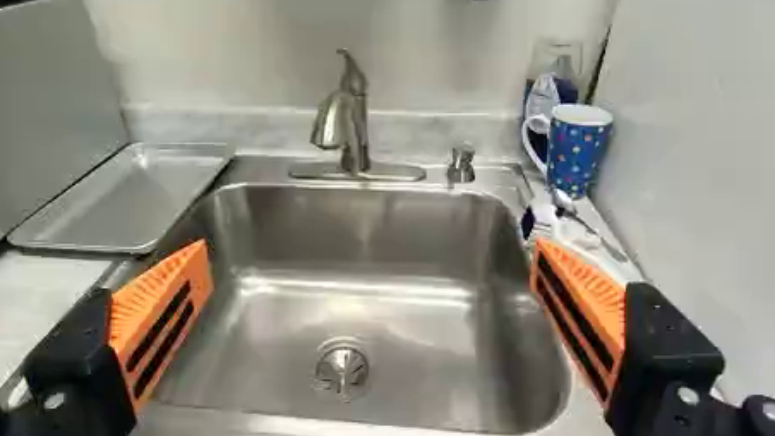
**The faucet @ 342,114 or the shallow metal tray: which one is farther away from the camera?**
shallow metal tray

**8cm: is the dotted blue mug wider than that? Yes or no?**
Yes

